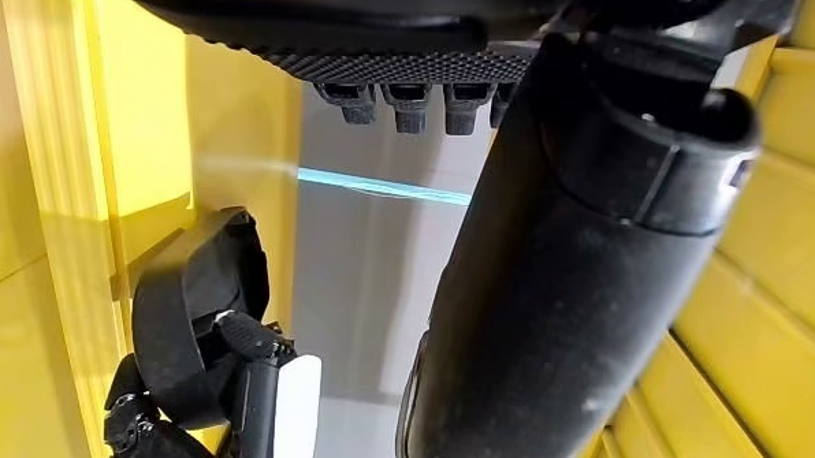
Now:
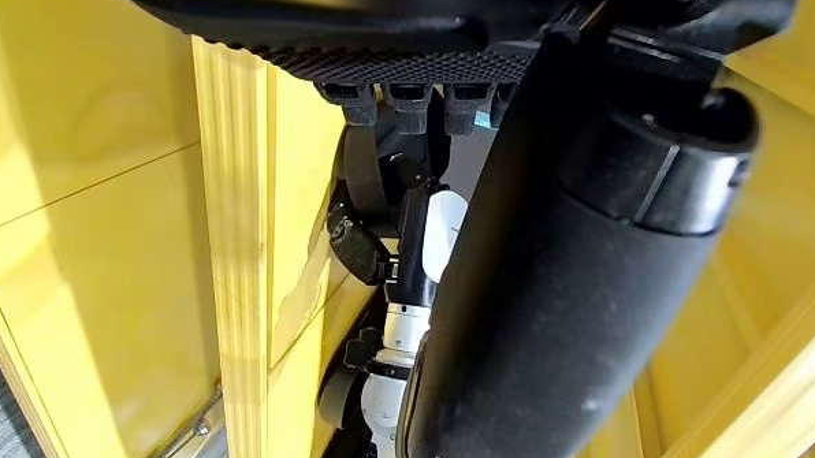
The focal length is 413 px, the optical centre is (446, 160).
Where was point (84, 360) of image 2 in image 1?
out of view
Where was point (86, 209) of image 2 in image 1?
out of view
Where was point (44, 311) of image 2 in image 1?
out of view
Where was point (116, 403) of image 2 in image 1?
out of view
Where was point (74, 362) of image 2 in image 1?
out of view
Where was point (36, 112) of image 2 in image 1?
out of view
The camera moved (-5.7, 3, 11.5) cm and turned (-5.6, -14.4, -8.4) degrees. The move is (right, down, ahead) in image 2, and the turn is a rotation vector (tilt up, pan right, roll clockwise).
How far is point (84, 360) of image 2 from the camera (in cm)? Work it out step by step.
Same point in image 1: out of view, so can't triangulate
Depth by eye: about 61.3 cm
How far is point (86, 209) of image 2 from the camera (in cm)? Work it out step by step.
Same point in image 1: out of view, so can't triangulate
Depth by eye: about 54.9 cm
